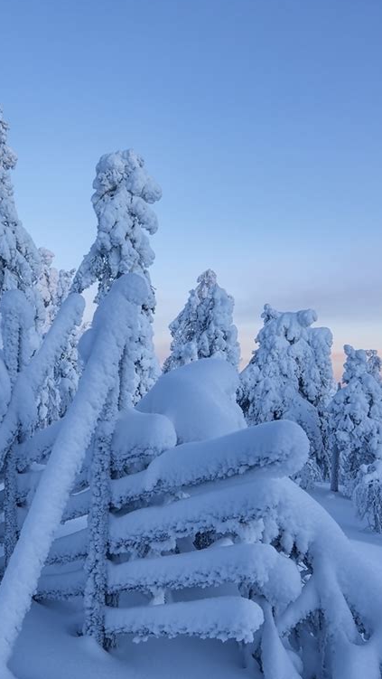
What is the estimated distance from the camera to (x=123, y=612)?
2.87 meters

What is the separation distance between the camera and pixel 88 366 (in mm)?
3122

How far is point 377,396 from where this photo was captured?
25363 mm

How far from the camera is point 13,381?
13.2 ft

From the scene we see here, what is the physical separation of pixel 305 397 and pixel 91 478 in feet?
79.1

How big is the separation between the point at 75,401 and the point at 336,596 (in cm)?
184

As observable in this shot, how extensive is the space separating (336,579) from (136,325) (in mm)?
1844

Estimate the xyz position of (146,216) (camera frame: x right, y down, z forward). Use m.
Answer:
(-1.47, -4.07, 16.44)

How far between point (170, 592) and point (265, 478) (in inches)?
50.7

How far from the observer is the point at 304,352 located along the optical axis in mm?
25529

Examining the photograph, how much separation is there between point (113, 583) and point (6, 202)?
1811 centimetres

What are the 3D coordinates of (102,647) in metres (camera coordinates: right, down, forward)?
(-0.52, 1.81, 2.93)

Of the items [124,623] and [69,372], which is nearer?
[124,623]

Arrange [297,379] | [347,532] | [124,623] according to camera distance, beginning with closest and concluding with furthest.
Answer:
[124,623], [347,532], [297,379]

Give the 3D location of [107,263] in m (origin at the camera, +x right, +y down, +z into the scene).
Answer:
(-2.80, -2.53, 16.56)

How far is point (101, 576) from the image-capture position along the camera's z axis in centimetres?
300

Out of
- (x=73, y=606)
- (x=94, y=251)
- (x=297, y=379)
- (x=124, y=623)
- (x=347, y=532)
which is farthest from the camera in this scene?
(x=297, y=379)

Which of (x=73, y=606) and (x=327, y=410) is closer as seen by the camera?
(x=73, y=606)

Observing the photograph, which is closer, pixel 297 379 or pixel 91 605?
pixel 91 605

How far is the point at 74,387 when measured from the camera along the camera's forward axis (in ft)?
90.0

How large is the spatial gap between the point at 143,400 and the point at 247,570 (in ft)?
5.06

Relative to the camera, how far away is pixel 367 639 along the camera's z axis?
2691 millimetres

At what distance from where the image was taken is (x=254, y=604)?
2379 mm
